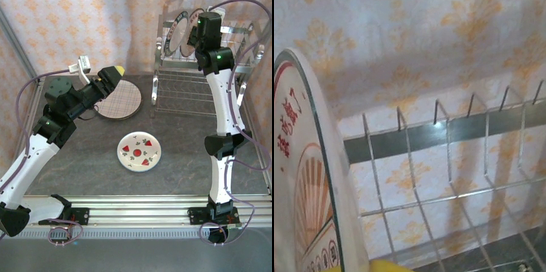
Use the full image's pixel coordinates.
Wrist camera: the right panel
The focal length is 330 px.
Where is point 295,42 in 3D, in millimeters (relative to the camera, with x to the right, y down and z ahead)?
(-96, -79, 272)

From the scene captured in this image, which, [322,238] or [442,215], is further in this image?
[442,215]

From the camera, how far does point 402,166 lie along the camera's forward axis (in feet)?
1.337

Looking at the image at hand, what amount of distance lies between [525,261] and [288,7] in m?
0.468

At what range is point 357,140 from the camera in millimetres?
270

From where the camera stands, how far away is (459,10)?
1.029 ft

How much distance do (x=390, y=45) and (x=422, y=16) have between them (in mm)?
37

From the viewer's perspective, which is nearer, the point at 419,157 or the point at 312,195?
the point at 312,195

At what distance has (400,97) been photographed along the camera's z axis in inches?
13.63

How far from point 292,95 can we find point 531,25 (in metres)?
0.292

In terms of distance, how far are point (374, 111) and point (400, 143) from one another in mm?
74

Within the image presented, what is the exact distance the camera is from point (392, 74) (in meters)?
0.327

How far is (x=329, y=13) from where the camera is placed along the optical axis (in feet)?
0.884

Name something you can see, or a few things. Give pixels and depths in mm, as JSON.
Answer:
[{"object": "sunburst", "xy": [304, 198], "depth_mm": 145}]

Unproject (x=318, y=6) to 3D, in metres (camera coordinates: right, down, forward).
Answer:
(-0.073, -0.104, 0.263)

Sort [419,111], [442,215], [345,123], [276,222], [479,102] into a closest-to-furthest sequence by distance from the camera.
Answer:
1. [276,222]
2. [345,123]
3. [419,111]
4. [479,102]
5. [442,215]

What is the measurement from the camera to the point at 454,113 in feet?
1.272

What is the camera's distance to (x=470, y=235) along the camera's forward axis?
1.840 feet
